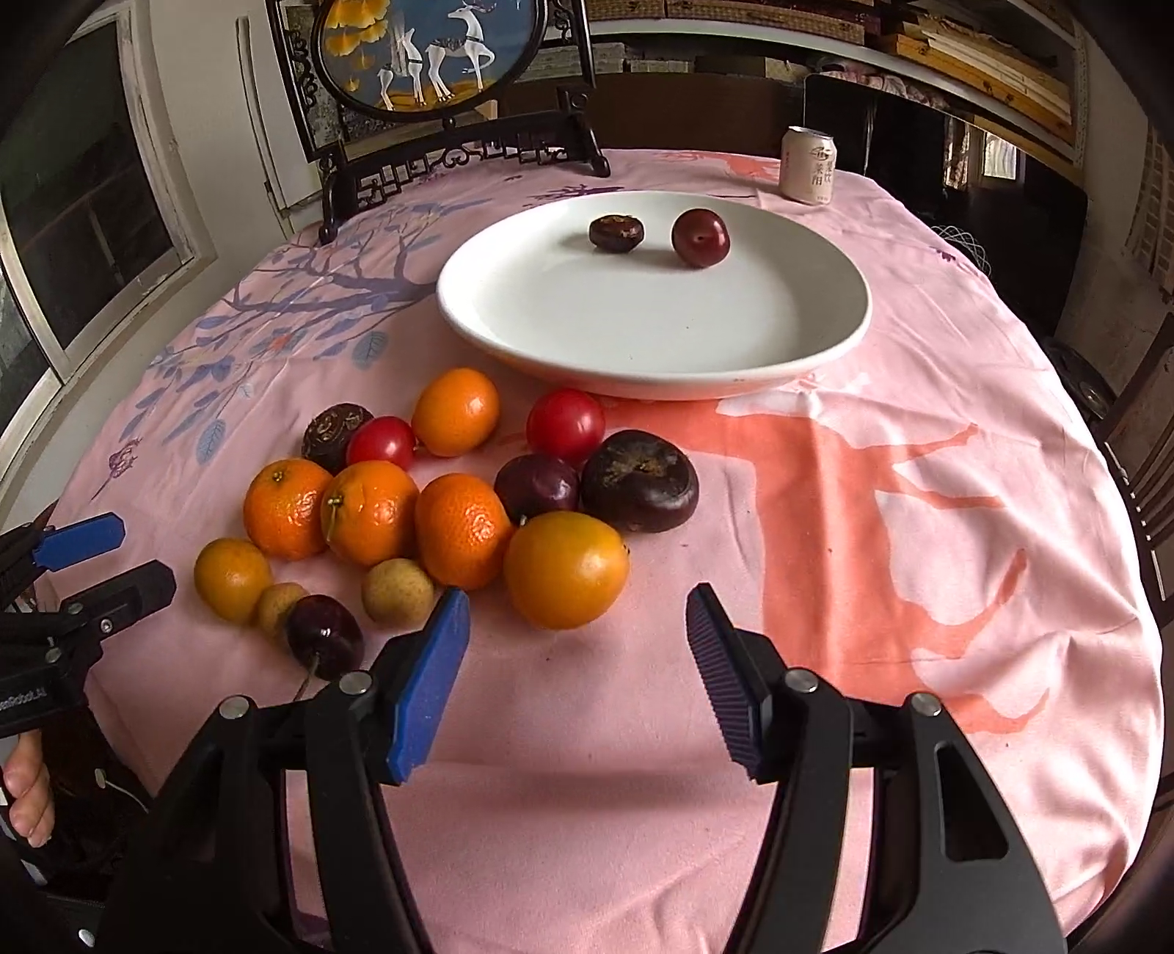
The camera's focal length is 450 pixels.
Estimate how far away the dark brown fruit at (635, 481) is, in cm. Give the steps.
Physical size ≈ 4.1 cm
Opposite edges: (590, 457), (693, 512)
Apparent size = √((693 - 590)² + (512 - 457)²) = 117 px
Distance from the camera = focal length · physical size / apparent size = 450 · 4.1 / 117 = 15.8 cm
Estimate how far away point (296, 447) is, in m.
0.208
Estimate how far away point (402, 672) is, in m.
0.078
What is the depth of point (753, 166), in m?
0.500
